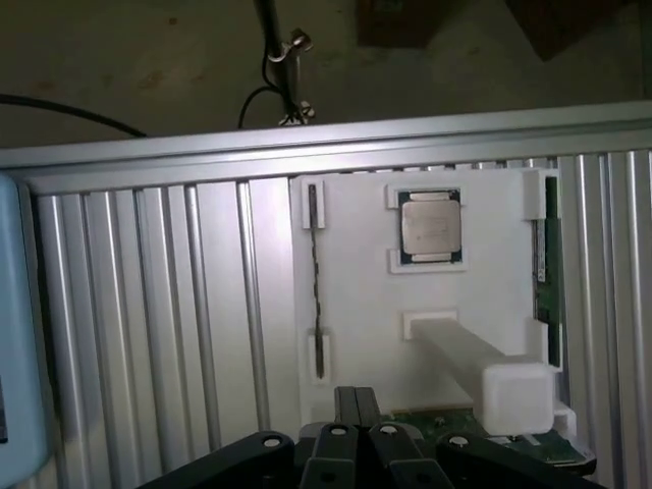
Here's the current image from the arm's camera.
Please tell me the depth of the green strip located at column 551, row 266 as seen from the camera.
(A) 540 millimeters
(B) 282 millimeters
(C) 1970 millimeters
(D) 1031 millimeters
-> B
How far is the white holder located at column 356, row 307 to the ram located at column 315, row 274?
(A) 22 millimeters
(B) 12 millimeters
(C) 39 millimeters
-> C
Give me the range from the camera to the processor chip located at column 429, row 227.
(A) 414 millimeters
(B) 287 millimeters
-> B
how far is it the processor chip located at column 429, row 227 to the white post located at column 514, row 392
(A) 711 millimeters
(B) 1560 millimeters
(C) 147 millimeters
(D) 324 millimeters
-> C
